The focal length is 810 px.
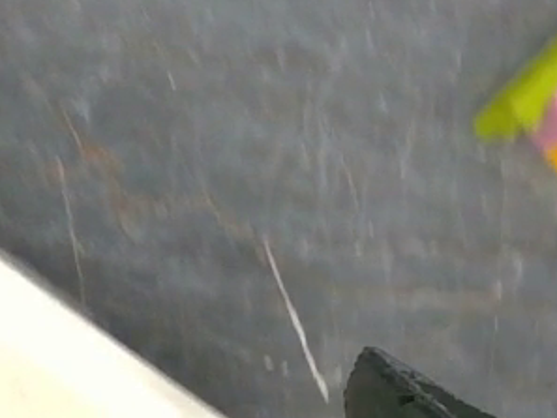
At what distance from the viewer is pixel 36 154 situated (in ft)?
1.044

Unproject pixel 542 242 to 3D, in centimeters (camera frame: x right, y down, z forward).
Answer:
(11.0, 1.5, 36.8)

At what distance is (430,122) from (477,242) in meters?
0.055

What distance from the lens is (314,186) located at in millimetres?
346

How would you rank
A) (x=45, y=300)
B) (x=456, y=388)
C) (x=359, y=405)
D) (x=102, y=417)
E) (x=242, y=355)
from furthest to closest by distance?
(x=456, y=388) → (x=242, y=355) → (x=102, y=417) → (x=45, y=300) → (x=359, y=405)

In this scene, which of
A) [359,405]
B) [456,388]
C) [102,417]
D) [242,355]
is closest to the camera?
[359,405]

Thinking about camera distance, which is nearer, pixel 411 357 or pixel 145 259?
pixel 145 259

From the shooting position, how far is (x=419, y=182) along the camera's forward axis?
358 mm

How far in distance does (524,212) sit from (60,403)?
0.692 ft

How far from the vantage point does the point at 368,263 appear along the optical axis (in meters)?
0.347

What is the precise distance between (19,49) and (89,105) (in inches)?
1.43

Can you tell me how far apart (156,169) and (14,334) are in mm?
88

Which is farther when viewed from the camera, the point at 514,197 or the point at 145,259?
the point at 514,197

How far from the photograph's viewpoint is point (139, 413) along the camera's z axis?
30.7 cm

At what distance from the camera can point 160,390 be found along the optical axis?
0.943ft

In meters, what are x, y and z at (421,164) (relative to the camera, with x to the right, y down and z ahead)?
(0.058, -0.018, 0.359)

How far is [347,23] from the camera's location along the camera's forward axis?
36.1 cm

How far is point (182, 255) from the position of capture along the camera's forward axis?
12.87 inches

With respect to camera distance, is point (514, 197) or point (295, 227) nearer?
point (295, 227)

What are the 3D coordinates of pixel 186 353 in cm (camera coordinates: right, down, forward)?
(-3.7, 5.8, 32.1)

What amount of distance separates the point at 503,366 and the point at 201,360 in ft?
0.420

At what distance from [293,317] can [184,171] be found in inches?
2.93

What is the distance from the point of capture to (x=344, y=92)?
0.356 metres
